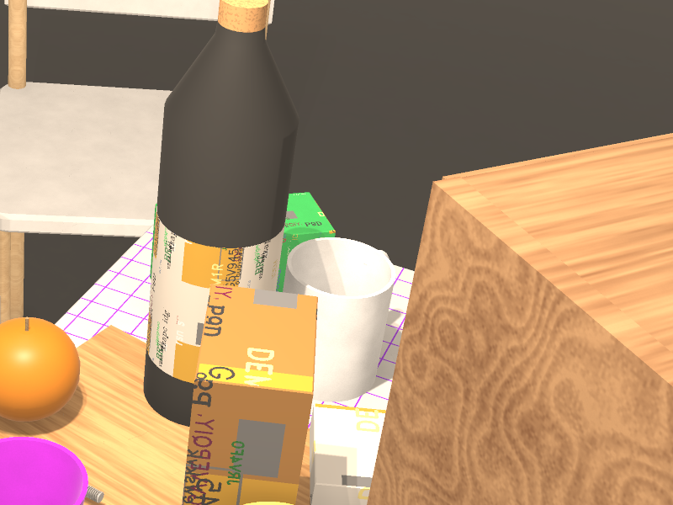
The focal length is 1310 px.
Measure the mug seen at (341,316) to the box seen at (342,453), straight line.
10.2 cm
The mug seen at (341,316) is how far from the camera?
94.3 cm
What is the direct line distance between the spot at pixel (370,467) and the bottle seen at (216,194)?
21.5 cm
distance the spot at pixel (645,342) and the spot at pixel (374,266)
42.2 cm
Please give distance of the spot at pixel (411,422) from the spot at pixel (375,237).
200.3 cm
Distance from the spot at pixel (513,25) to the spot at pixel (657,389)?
339.4 cm
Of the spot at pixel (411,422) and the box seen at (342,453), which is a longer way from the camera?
The box seen at (342,453)
